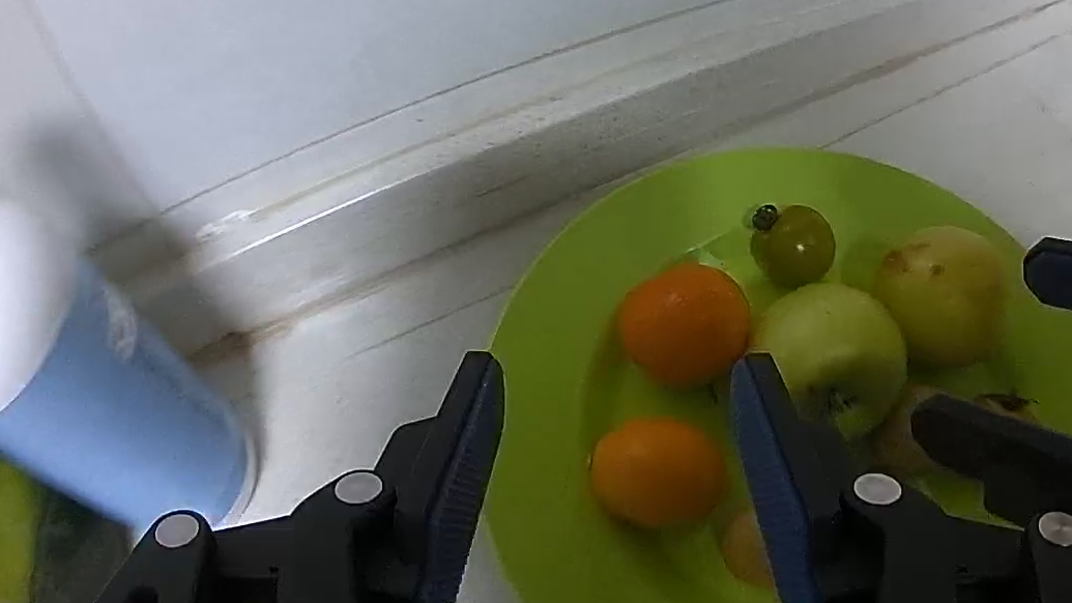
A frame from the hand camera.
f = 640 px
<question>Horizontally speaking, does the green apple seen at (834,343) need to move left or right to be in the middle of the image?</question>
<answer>left</answer>
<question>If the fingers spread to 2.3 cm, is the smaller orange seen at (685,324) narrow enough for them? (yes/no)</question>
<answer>no</answer>
